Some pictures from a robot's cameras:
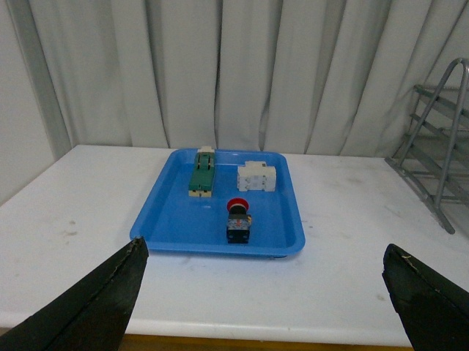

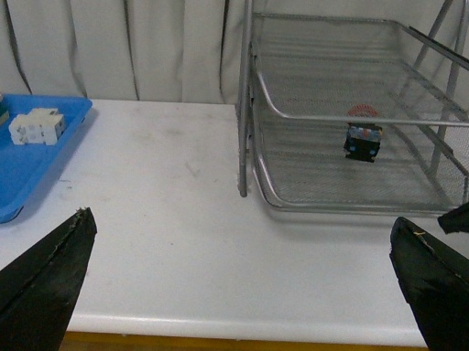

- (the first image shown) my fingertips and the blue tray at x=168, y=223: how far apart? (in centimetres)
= 42.1
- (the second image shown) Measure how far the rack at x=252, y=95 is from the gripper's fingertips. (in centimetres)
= 38.8
